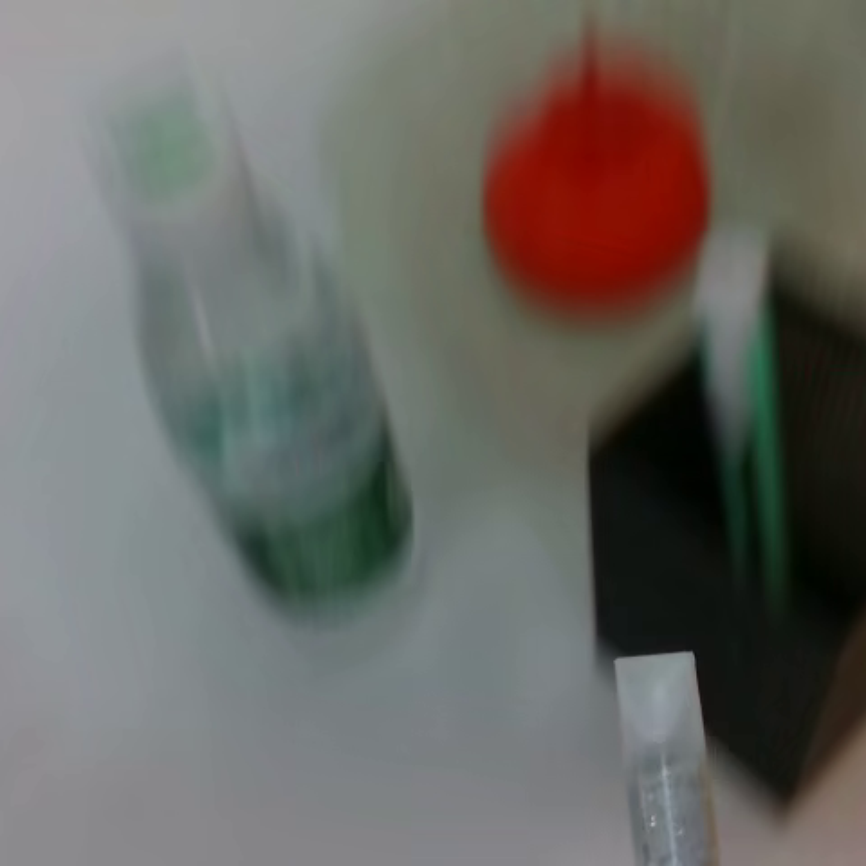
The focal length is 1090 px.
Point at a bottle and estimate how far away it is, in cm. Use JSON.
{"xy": [276, 432], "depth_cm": 27.7}
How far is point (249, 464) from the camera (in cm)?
28.3
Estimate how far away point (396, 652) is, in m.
0.354
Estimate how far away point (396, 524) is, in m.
0.332
